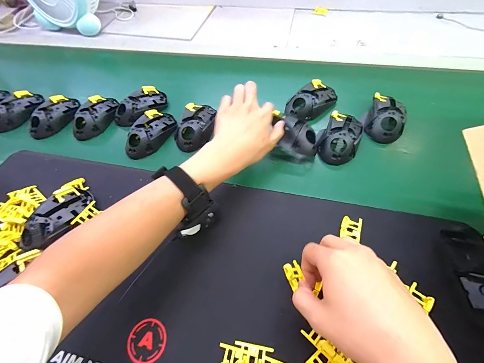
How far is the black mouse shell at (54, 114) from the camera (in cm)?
53.5
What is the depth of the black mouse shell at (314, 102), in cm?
49.8
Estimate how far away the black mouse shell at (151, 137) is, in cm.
48.3
